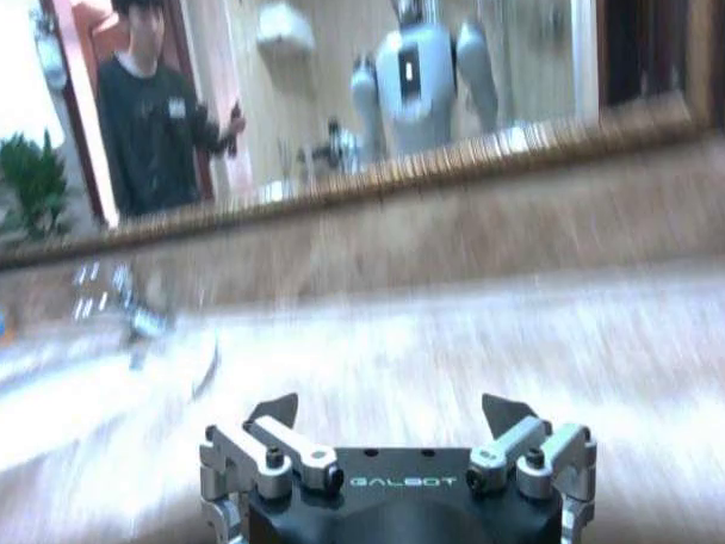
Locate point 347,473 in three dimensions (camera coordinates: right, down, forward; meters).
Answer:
(-0.005, 0.051, 0.130)

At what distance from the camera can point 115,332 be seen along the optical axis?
34.15 inches

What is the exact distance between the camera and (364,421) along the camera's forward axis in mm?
381

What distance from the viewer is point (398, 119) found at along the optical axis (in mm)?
1405

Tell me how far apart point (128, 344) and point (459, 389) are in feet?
2.452

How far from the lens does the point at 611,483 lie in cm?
25.0

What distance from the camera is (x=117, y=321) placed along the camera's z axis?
2.833 ft

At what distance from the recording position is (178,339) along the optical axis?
745 millimetres

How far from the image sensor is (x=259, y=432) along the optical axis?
0.149 meters

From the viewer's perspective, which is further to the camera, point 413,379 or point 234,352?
point 234,352

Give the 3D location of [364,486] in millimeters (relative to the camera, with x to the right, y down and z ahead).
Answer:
(1, 52, 124)

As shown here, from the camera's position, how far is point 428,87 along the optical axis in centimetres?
135.9

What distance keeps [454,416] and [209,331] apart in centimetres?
53.0

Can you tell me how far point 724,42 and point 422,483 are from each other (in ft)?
1.772

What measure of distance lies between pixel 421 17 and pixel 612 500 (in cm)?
135.2

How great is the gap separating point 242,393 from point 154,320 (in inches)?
18.07

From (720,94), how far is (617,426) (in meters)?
0.346

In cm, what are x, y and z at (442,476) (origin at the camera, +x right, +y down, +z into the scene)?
(2.7, 5.1, 12.6)

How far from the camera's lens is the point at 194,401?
507 millimetres

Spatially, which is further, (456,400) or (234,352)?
(234,352)
